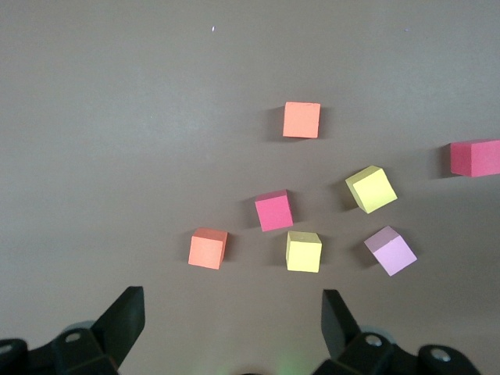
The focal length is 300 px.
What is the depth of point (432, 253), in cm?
62.1
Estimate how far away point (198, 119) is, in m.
0.60
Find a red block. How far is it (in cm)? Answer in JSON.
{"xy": [474, 158], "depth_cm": 52.6}
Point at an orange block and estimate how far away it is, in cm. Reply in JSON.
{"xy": [207, 250], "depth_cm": 59.1}
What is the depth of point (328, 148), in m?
0.60
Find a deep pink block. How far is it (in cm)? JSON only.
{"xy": [273, 205], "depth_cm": 56.3}
